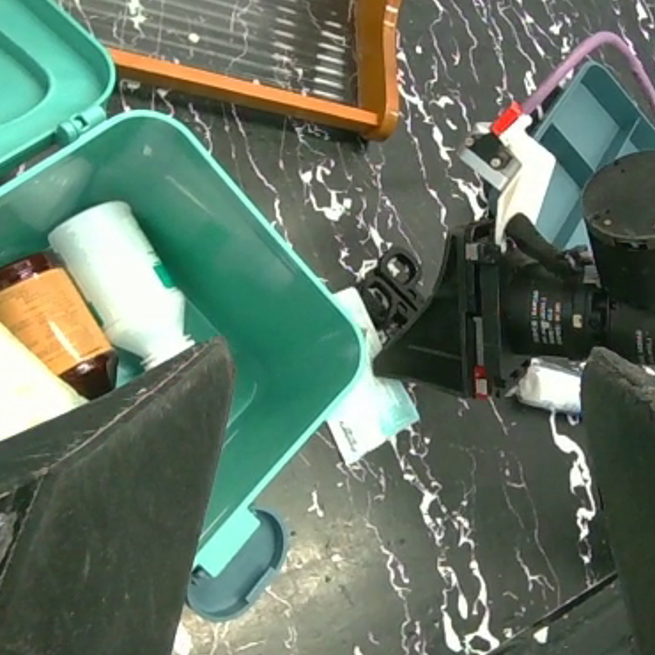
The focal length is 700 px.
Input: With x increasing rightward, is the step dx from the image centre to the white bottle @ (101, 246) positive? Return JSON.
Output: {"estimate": "no"}
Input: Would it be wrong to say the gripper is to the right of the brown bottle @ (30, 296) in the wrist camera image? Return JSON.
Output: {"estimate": "no"}
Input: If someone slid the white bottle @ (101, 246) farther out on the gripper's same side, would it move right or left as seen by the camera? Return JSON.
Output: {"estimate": "left"}
